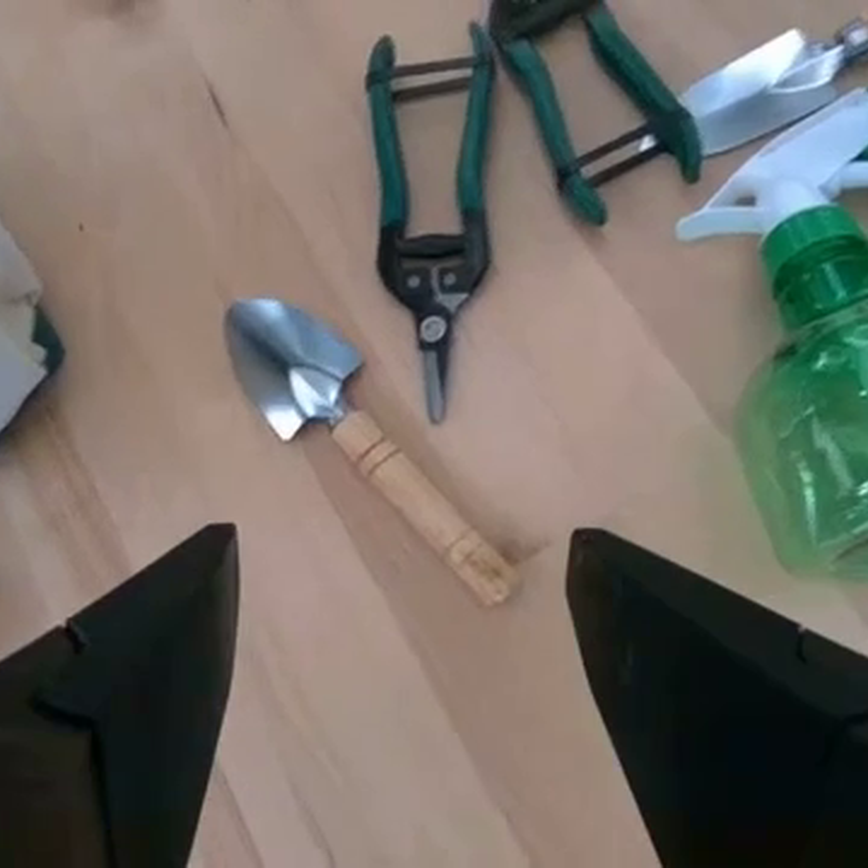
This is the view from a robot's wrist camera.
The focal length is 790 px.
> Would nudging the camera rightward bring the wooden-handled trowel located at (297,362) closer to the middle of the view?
no
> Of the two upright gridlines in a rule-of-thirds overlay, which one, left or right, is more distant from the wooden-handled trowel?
right
